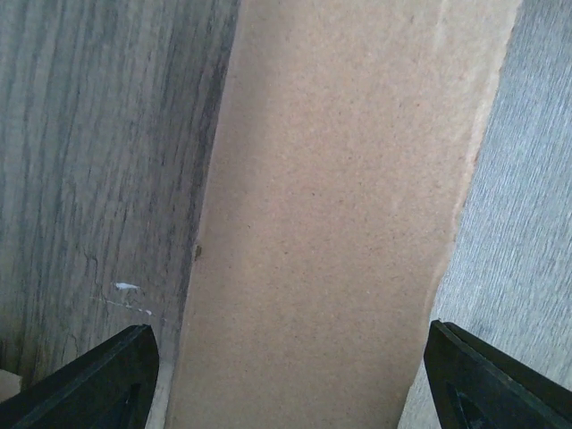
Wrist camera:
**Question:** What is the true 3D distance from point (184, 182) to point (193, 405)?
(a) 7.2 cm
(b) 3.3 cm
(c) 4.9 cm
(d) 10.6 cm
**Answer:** (d) 10.6 cm

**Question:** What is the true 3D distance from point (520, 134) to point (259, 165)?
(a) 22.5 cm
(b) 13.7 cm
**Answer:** (b) 13.7 cm

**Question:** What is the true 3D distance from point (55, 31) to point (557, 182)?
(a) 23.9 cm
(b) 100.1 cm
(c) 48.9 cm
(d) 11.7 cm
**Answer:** (a) 23.9 cm

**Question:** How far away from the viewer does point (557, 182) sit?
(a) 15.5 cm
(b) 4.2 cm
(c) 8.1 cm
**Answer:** (a) 15.5 cm

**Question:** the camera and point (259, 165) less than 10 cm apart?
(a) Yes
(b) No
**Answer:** (a) Yes

